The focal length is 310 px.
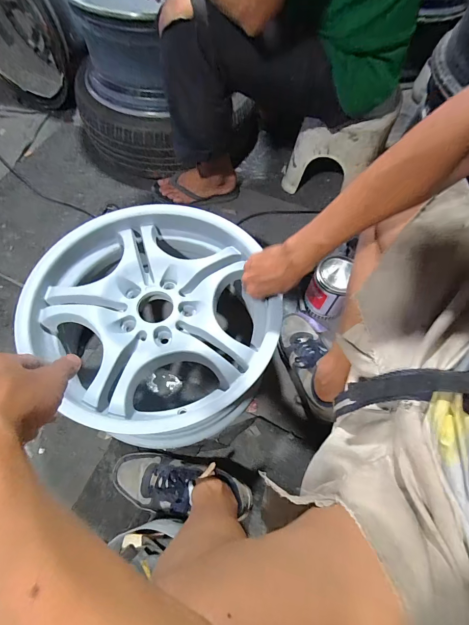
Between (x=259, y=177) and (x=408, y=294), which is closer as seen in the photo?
(x=408, y=294)

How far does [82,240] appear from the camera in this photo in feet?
2.06

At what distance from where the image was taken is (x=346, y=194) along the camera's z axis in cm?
39.0

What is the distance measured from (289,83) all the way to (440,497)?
73.0 centimetres

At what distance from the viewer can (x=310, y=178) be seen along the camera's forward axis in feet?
3.33

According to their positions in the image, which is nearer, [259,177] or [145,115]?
[145,115]

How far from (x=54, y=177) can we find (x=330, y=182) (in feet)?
2.80

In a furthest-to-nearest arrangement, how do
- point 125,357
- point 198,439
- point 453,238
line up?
point 198,439 → point 125,357 → point 453,238

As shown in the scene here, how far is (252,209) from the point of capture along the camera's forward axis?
93.1cm

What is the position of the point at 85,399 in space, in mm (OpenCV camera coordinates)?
(-241, 144, 473)

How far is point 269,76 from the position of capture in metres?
0.63

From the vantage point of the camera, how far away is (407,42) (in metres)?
0.65

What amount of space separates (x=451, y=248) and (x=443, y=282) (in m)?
0.04

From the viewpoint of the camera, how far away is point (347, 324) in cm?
61.9

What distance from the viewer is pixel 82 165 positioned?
3.265 feet

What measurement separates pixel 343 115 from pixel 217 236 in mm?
406

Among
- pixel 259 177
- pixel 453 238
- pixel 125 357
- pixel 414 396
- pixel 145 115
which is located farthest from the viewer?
pixel 259 177

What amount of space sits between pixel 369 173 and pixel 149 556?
0.61 meters

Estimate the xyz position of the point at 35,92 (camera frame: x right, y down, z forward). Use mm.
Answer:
(-678, -728, 1089)

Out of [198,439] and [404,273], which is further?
[198,439]

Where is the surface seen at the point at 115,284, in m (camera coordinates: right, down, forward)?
(-0.230, -0.047, 0.587)

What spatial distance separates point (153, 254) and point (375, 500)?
0.54m

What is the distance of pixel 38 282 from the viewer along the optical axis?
0.58 m
